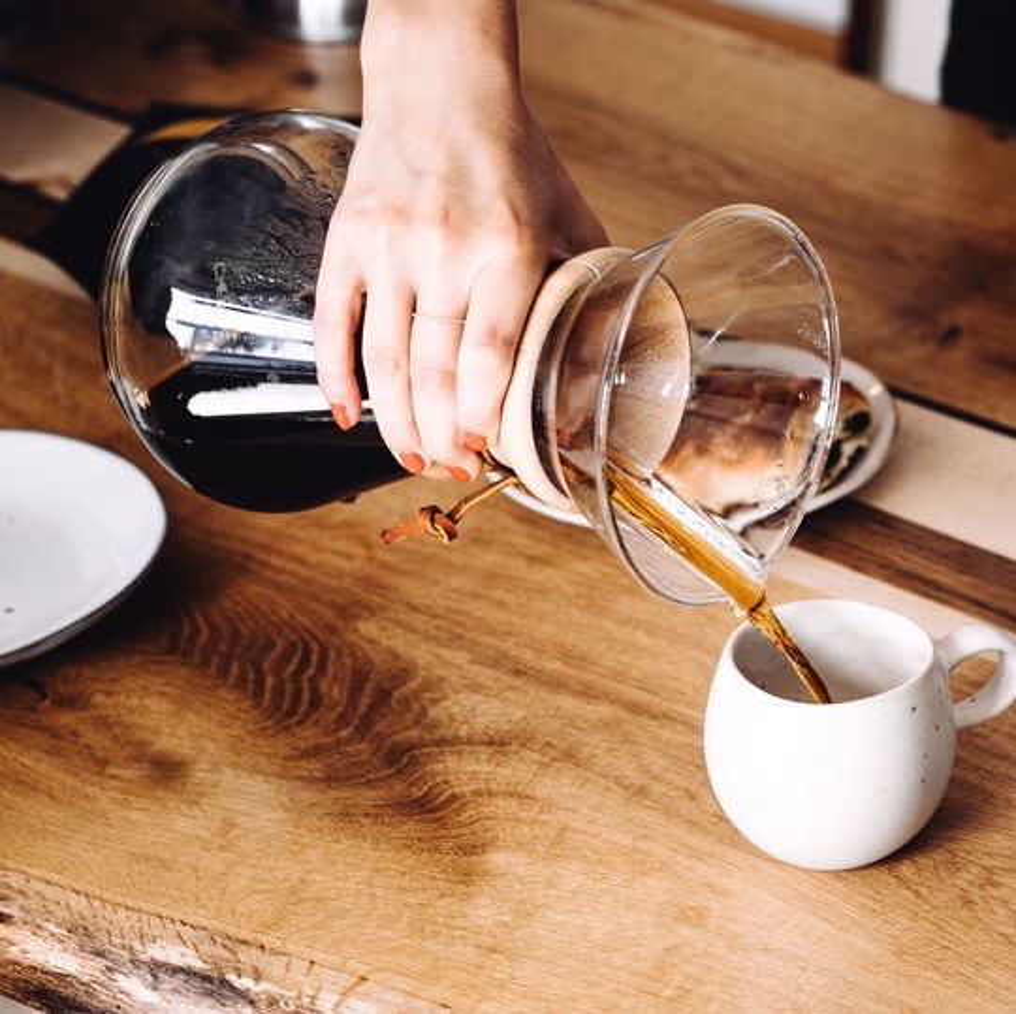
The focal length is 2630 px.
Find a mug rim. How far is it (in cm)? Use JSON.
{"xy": [828, 602], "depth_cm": 78.5}
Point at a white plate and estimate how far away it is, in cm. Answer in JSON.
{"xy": [821, 499], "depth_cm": 90.3}
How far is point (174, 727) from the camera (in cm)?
84.4
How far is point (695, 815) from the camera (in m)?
0.80
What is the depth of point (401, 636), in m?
0.87
